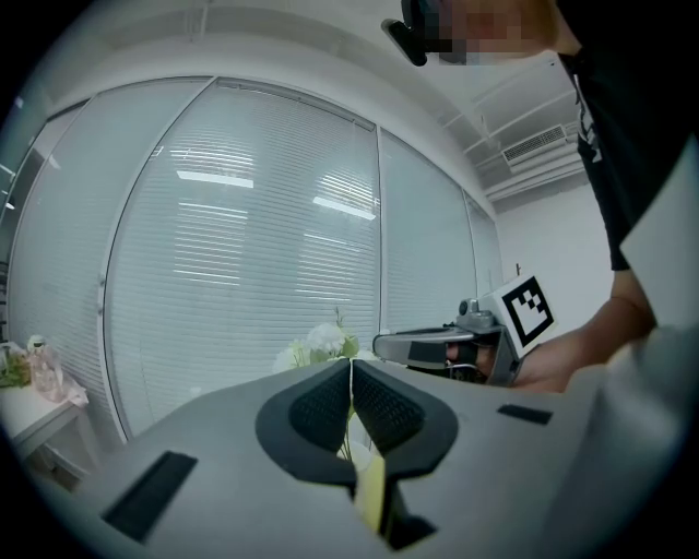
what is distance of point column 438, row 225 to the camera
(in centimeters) 103.6 centimeters.
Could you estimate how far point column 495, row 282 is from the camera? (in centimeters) 150.6 centimeters.
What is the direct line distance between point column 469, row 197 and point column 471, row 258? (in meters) 0.781 meters.
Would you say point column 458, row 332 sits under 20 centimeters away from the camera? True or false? True.
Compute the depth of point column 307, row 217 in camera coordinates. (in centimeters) 62.9 centimeters.
